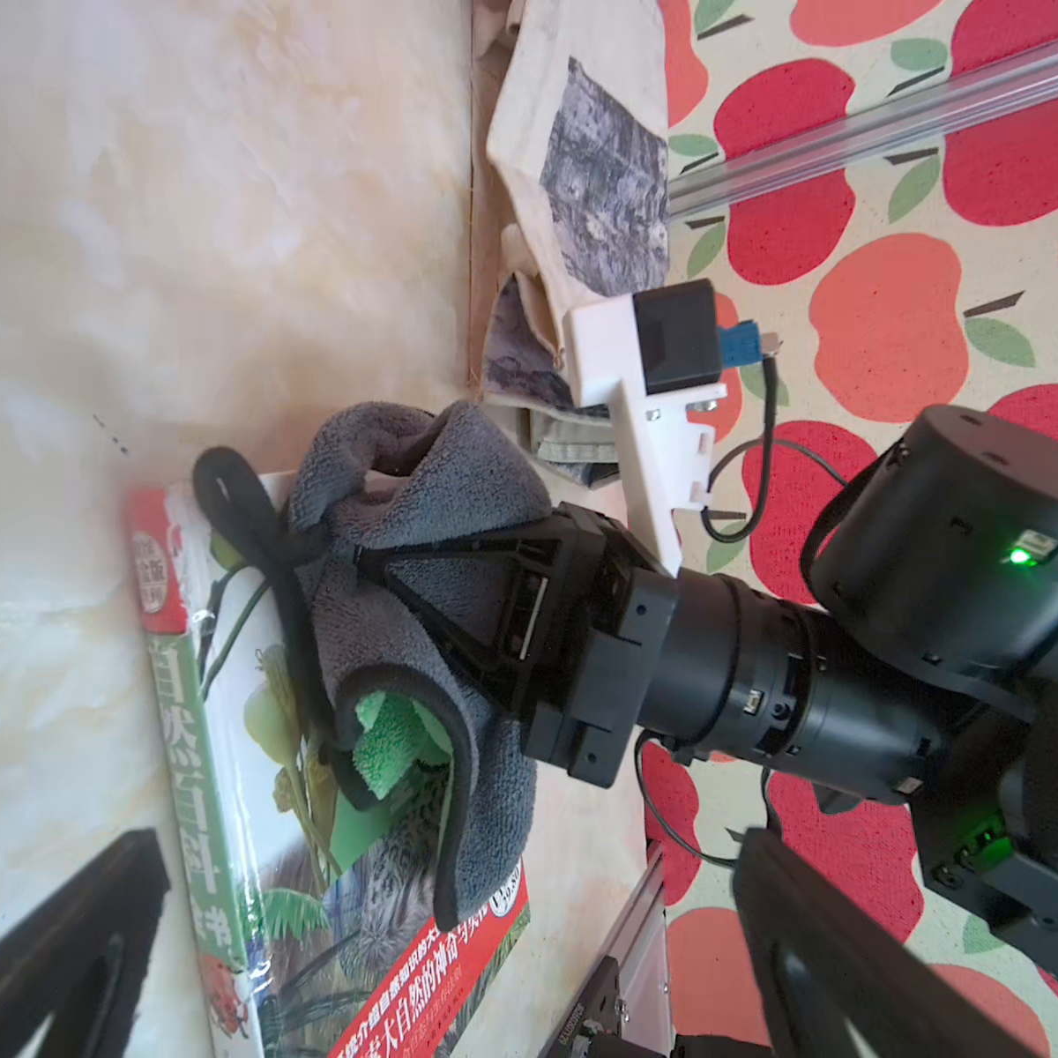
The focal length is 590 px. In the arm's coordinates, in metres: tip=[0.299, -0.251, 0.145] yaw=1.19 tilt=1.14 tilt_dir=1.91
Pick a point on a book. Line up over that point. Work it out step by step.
Book: pixel (332, 972)
Going straight down, the gripper lands at: (39, 761)
Error right in the picture ≈ 0.092 m
Error up in the picture ≈ -0.079 m
Picture right, in the arm's axes = (cos(yaw), sin(yaw)) = (cos(1.19), sin(1.19)) = (0.372, 0.928)
Picture up, in the arm's axes = (-sin(yaw), cos(yaw)) = (-0.928, 0.372)
Move = error right × picture right + error up × picture up = 0.092 × (0.372, 0.928) + (-0.079) × (-0.928, 0.372) = (0.108, 0.056) m
Target = tip + move = (0.299, -0.251) + (0.108, 0.056) = (0.407, -0.195) m
Length of the move = √(0.108² + 0.056²) = 0.122 m
Lined up to begin with (within 0.02 m)? 0.122 ≥ 0.02, so no
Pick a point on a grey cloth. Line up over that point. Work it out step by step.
Grey cloth: pixel (468, 487)
Going straight down, the gripper lands at: (39, 761)
Error right in the picture ≈ 0.067 m
Error up in the picture ≈ 0.074 m
Picture right, in the arm's axes = (cos(yaw), sin(yaw)) = (cos(1.19), sin(1.19)) = (0.372, 0.928)
Picture up, in the arm's axes = (-sin(yaw), cos(yaw)) = (-0.928, 0.372)
Move = error right × picture right + error up × picture up = 0.067 × (0.372, 0.928) + 0.074 × (-0.928, 0.372) = (-0.044, 0.090) m
Target = tip + move = (0.299, -0.251) + (-0.044, 0.090) = (0.255, -0.161) m
Length of the move = √((-0.044)² + 0.090²) = 0.100 m
Lined up to begin with (within 0.02 m)? 0.100 ≥ 0.02, so no
